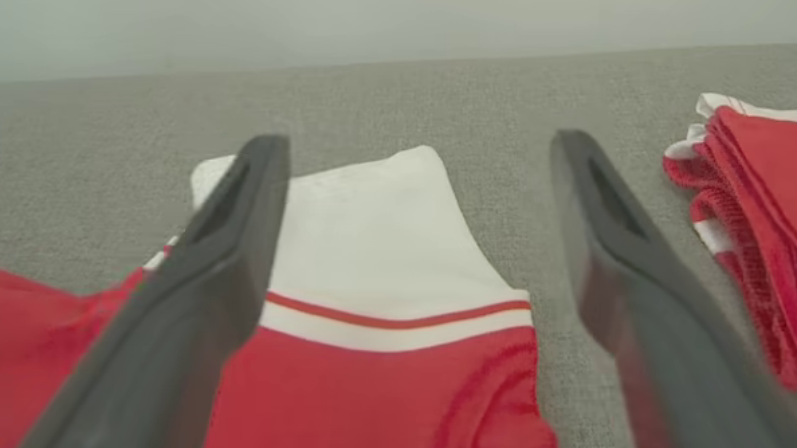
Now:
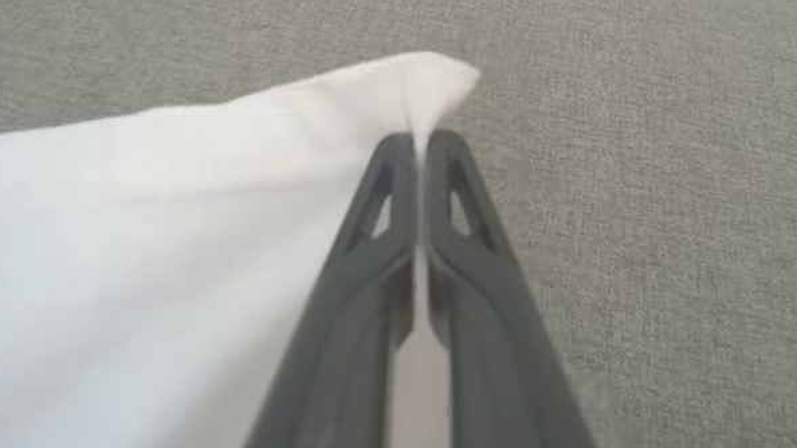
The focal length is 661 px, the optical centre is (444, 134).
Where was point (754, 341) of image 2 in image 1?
hidden
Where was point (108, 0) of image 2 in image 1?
[225, 117]
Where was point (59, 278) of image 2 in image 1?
hidden
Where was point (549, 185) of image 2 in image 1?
[473, 137]
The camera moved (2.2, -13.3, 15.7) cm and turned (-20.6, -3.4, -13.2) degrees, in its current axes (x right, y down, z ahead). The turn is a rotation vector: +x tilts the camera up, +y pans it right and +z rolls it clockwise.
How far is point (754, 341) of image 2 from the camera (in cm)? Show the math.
Match in image 1: hidden, so can't triangulate
Depth ≈ 15.9 cm
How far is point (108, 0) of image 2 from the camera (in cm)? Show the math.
Match in image 1: (225, 117)
Lens distortion: small
With the camera's turn undone = (225, 117) rotated by (20.6, 3.4, 13.2) degrees = (289, -180)
Disparity in x = 289 - 108 = 181 px
Pixels from centre = 289 - 444 = -155 px
Depth = (focal length · move right - pixels from centre · move ahead) / disparity = (661 · 2.2 - (-155) · 15.7) / 181 = (1454.2 - (-2433.5)) / 181 = 3887.7 / 181 = 21.5 cm
